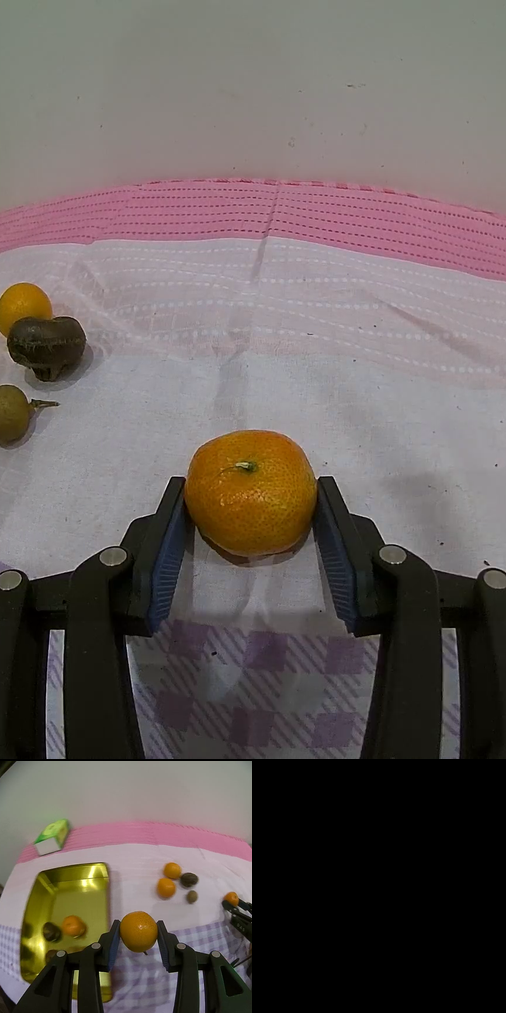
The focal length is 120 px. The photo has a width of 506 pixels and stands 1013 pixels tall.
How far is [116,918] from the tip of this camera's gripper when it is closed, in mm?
90

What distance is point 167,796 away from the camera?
31.3cm

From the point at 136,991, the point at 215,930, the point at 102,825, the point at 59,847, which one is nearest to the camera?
the point at 136,991

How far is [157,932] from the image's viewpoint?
0.10 m

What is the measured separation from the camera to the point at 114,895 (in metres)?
0.24

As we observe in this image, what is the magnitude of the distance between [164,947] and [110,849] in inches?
11.51

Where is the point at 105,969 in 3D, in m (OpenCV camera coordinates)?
(-0.014, 0.050, 0.061)

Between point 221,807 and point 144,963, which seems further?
point 221,807

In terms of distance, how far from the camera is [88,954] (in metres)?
0.07

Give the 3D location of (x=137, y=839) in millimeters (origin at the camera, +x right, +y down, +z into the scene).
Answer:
(34, -146, 344)

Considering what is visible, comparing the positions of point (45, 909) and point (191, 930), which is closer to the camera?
point (191, 930)

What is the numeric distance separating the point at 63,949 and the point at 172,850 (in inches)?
14.25

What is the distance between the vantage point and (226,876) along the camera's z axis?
26.1cm

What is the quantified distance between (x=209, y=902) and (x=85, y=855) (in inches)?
13.28

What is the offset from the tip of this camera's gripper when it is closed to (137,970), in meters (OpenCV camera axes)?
(0.003, 0.095, 0.029)

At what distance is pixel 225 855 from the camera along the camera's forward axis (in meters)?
0.32

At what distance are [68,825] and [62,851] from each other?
0.14 metres

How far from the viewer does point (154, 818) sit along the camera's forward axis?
391 mm

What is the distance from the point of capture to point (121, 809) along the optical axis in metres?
0.36

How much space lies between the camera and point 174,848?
1.053 ft

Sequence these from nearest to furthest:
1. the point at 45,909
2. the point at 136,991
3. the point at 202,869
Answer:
the point at 136,991
the point at 45,909
the point at 202,869

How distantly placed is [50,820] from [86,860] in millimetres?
286

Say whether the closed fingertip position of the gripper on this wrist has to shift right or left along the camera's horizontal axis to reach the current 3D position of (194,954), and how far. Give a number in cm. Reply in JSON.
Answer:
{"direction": "right", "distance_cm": 3.0}

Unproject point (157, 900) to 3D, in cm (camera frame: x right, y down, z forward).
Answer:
(6.2, 2.6, 23.0)

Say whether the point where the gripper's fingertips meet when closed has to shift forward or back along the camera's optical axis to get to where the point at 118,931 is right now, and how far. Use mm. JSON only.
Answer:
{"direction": "back", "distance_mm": 26}

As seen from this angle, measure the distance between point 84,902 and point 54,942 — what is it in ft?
0.34

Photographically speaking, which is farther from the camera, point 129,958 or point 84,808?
point 84,808
